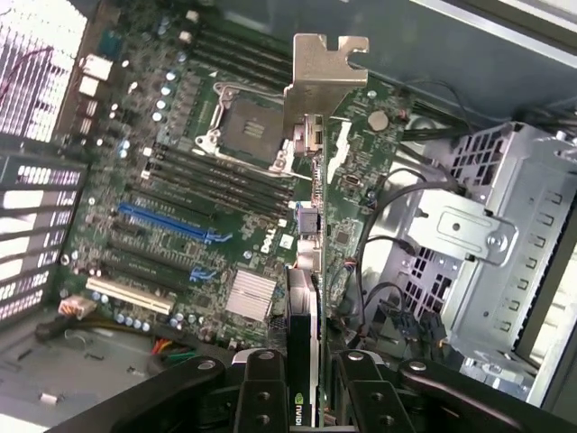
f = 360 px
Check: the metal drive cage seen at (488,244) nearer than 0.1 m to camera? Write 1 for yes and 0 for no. 0
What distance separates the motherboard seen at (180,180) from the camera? 0.354 m
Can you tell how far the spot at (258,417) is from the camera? 0.073 m
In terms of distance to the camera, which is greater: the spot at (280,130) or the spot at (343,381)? the spot at (280,130)
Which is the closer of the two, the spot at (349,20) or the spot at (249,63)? the spot at (349,20)
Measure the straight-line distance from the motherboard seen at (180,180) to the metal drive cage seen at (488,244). 0.286 m
